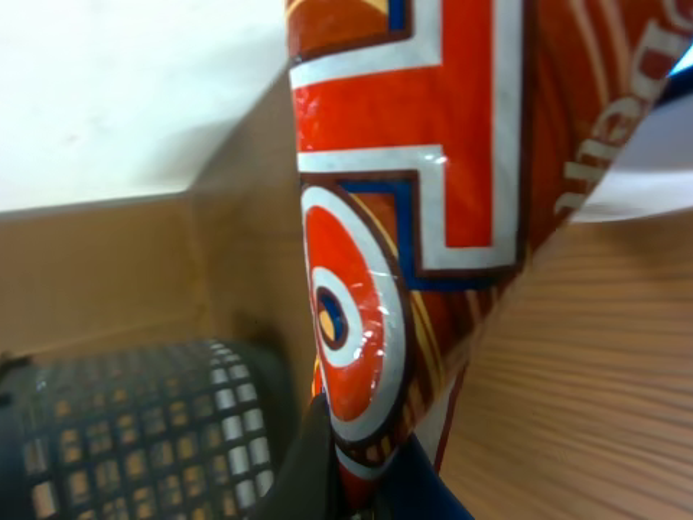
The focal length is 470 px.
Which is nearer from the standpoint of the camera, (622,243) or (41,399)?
(622,243)

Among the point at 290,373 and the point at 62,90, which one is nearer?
the point at 62,90

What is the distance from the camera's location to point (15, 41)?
28.1 centimetres

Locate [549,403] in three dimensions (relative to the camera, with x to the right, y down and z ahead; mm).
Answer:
(93, 66, 214)

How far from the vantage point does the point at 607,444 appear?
19.2 cm

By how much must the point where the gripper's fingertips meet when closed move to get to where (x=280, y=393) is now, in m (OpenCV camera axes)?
(-0.069, 0.108, 0.404)

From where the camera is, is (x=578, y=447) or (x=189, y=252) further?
(x=189, y=252)

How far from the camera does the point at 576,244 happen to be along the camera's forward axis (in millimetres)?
188

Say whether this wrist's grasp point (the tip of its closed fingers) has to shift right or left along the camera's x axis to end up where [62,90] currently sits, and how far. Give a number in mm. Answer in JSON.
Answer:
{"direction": "left", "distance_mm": 220}

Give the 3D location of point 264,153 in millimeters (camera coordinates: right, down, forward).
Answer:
(-81, -106, 466)

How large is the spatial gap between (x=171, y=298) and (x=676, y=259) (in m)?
0.798

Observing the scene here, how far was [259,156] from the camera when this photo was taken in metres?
0.480

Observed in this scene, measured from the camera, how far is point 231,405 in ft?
1.529

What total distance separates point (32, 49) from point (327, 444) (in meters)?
0.338

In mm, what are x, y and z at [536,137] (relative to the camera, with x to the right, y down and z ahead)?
(21, -13, 51)

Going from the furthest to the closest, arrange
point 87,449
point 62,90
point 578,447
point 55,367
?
point 55,367, point 87,449, point 62,90, point 578,447

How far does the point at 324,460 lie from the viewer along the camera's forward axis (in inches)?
2.67

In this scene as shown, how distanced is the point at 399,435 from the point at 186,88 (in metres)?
0.404

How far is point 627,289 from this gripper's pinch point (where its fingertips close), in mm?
133

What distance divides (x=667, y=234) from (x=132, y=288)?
31.73 inches

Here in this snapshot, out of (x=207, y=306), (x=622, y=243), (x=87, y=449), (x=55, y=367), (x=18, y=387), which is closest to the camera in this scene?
(x=622, y=243)

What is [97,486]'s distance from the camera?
0.394m

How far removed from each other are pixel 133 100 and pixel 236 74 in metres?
0.094

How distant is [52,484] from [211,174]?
0.412m

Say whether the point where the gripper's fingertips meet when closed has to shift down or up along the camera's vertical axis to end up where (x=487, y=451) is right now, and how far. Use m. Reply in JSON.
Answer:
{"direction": "down", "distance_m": 0.070}

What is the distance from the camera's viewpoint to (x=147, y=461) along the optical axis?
41.7cm

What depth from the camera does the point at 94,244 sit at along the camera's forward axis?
0.783 meters
